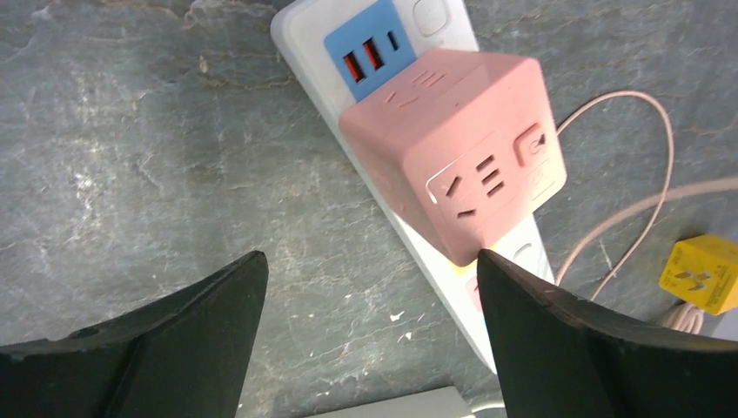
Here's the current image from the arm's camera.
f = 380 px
With respect to the gripper, is the pink charger located on the left or on the right?
Answer:
It's right for the pink charger.
For this frame, decide whether the end effector is aligned with the white power strip at (437, 25) to within 30 mm. Yes or no?
Answer:
no
How big is the gap between the gripper tips and the yellow cube adapter?
Answer:
Approximately 419 mm.
How much further along its pointing direction must the tool tip go to reach the level of the pink charger?
Answer:
13 mm or so.
